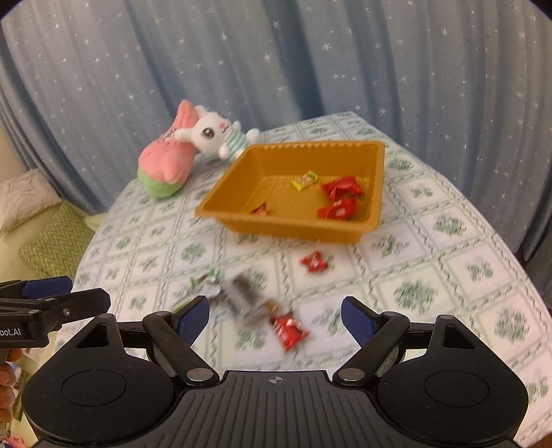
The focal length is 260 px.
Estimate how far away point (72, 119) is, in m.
0.85
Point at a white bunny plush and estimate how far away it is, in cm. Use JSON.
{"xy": [213, 134], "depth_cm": 55.0}
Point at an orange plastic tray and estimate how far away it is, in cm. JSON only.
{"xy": [259, 177], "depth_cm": 52.2}
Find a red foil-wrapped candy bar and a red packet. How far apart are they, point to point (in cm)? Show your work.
Red foil-wrapped candy bar: pixel (288, 328), depth ~ 27.4 cm
Red packet: pixel (342, 187), depth ~ 39.9 cm
Offset in the image plane ~ 20.4 cm
Depth offset = 39.9 - 27.4 = 12.5 cm
Total distance = sqrt(offset in the image plane**2 + depth offset**2) = sqrt(20.4**2 + 12.5**2) = 23.9 cm
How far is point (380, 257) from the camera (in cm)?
32.3
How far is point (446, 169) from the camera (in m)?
0.78
